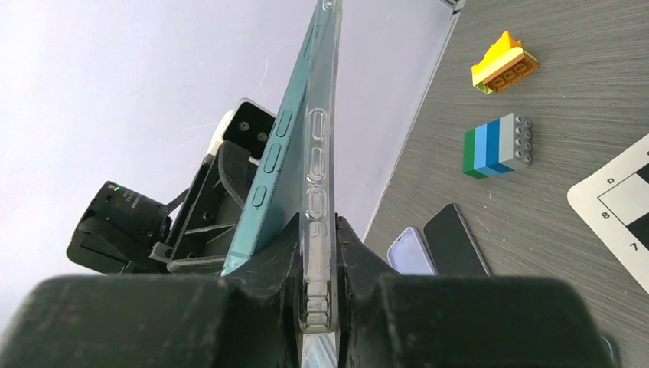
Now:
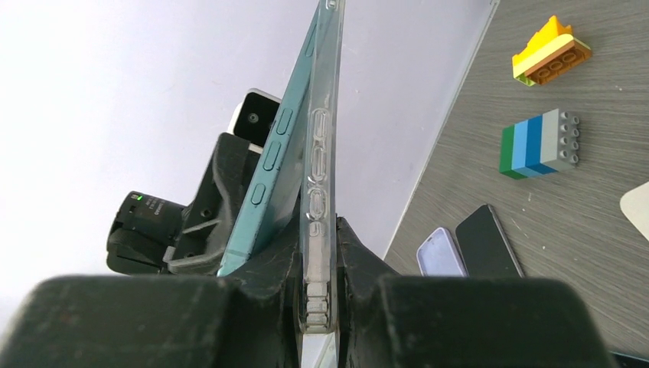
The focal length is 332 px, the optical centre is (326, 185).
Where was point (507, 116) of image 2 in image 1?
[468, 121]
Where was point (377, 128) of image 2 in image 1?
[347, 133]
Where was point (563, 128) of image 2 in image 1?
[518, 130]
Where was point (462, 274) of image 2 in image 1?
[431, 271]
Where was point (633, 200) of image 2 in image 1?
[577, 193]
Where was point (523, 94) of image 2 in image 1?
[482, 101]
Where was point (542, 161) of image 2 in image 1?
[500, 160]
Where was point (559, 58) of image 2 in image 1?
[511, 69]
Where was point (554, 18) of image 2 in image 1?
[506, 33]
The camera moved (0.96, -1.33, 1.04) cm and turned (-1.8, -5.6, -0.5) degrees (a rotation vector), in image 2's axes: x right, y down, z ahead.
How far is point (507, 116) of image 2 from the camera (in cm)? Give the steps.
Match in image 1: (468, 121)
Lens distortion: small
Without the rotation = (468, 121) rotated by (1.8, 5.6, 0.5) degrees = (510, 108)
Disparity in y = 108 − 116 = -8 px, too small to triangulate
Depth by eye ≈ 48.5 cm
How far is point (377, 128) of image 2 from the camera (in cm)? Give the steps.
Match in image 1: (347, 133)
Lens distortion: small
Without the rotation = (347, 133) rotated by (1.8, 5.6, 0.5) degrees = (381, 122)
Disparity in y = 122 − 128 = -6 px, too small to triangulate
Depth by eye ≈ 68.2 cm
